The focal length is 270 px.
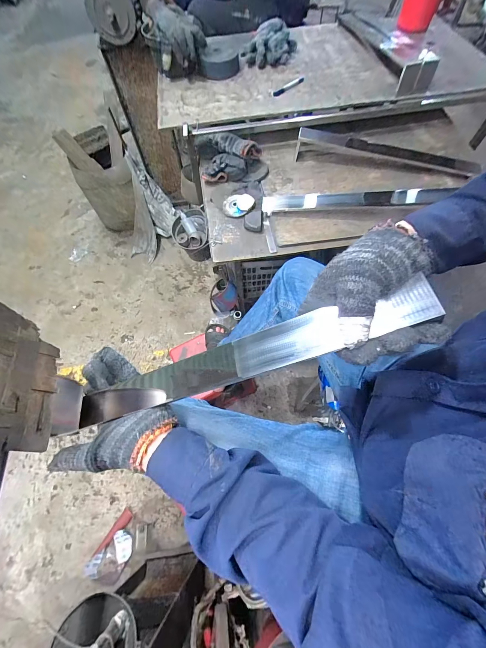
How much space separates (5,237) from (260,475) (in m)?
2.13

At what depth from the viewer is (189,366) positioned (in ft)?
1.13

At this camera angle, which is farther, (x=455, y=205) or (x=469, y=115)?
(x=469, y=115)

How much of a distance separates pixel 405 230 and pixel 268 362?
0.622 ft

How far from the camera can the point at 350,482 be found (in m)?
0.36

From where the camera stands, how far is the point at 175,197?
5.720 ft

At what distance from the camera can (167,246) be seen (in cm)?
157.3

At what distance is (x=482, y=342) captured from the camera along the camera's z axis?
0.25 metres

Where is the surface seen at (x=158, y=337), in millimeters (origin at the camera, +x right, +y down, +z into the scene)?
(-416, 68, 1337)

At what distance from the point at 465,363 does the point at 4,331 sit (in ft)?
1.43

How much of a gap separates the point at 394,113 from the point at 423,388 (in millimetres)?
983

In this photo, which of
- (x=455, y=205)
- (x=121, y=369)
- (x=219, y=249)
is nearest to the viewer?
(x=455, y=205)

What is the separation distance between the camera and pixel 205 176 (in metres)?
0.83

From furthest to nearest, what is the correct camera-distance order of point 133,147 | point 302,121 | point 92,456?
point 133,147 > point 302,121 > point 92,456

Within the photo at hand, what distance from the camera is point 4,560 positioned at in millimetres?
979

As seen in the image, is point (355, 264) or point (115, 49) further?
point (115, 49)

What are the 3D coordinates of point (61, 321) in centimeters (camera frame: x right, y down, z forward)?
(-91.7, -1.4, 137.0)

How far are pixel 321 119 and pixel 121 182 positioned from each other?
0.99 m

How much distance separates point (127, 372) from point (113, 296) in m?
1.18

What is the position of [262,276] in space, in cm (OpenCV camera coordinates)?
(7.6, -18.4, 104.8)

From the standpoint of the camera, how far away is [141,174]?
1.36 meters

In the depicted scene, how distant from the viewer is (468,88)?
2.848 ft

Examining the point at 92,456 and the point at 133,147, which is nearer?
the point at 92,456
